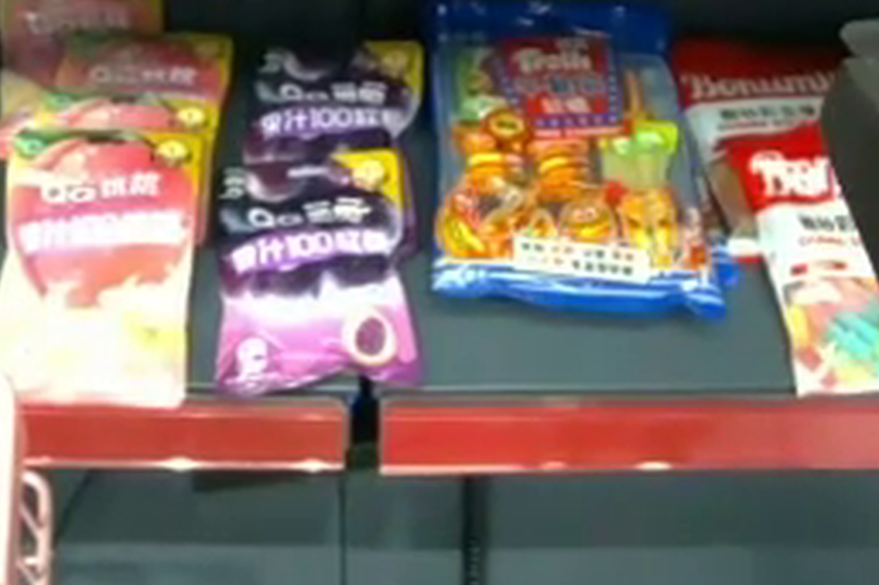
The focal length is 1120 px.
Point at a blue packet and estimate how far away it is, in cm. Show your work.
Location: (569, 176)
Edges: (439, 155), (692, 155)
Size in the image = 692 − 439 = 253 px
Actual size ≈ 15.5 cm
Depth = focal length × actual size ÷ size in the image = 1120 × 15.5 ÷ 253 = 68.6 cm
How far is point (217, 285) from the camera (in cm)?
63.2
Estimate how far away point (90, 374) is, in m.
0.593
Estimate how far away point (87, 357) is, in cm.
59.6
